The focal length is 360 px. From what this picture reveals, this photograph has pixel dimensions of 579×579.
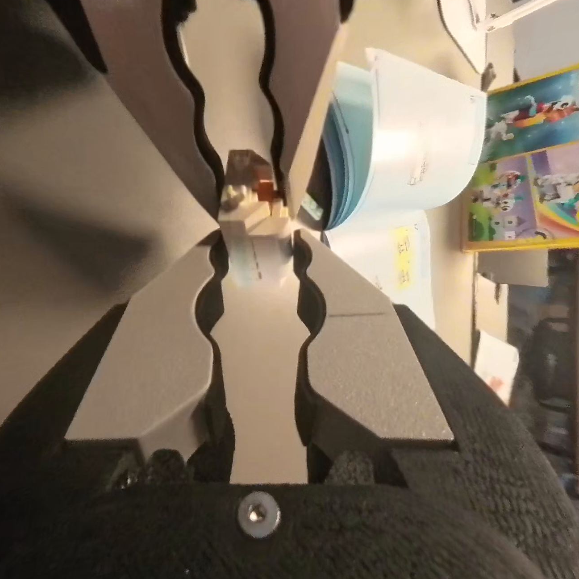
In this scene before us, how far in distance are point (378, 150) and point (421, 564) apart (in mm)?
212

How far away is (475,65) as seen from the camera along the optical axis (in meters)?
0.486

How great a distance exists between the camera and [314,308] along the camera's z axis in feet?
0.341

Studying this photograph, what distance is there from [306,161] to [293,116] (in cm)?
1.7

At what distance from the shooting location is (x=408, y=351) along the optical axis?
0.084m

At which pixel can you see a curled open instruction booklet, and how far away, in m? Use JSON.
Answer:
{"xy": [408, 133], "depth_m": 0.239}

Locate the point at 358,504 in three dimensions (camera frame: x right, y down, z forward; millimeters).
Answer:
(9, 30, 54)

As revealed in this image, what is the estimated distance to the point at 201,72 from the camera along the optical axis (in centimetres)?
17.2

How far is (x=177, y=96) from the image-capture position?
9.9 cm

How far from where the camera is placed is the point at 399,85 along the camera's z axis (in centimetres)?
22.5

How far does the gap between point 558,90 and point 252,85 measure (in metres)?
0.378

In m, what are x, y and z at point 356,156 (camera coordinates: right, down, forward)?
(0.042, -0.088, 0.232)

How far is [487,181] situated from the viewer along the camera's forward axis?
440 mm

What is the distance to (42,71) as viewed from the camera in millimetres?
121
